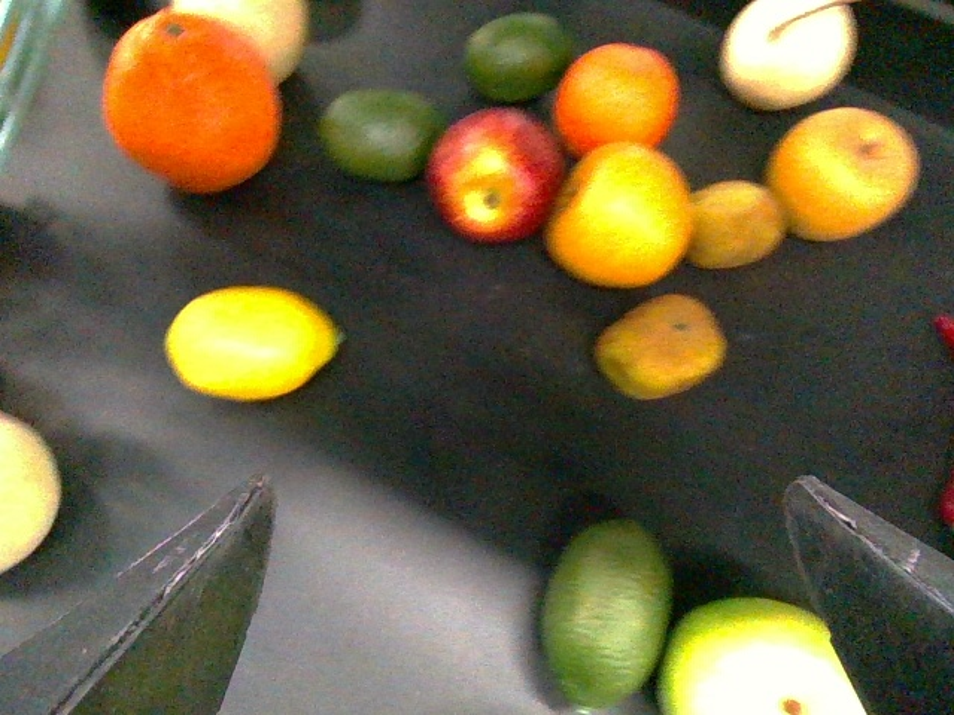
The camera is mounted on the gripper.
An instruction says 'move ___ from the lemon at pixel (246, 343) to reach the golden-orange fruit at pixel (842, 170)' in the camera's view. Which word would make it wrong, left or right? left
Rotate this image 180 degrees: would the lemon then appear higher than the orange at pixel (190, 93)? yes
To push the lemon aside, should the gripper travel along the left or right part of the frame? left
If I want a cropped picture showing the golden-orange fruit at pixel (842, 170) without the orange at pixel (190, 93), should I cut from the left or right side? left
